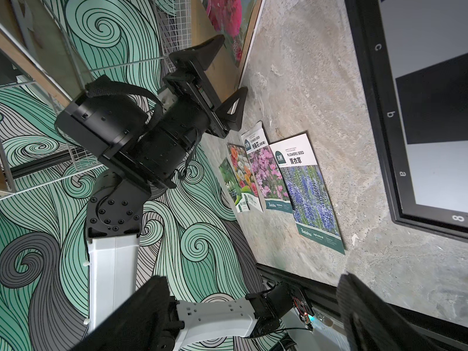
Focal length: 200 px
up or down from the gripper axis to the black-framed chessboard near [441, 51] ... up
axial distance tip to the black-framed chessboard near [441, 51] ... 5.1 cm
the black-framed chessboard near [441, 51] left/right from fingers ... right 9.5 cm
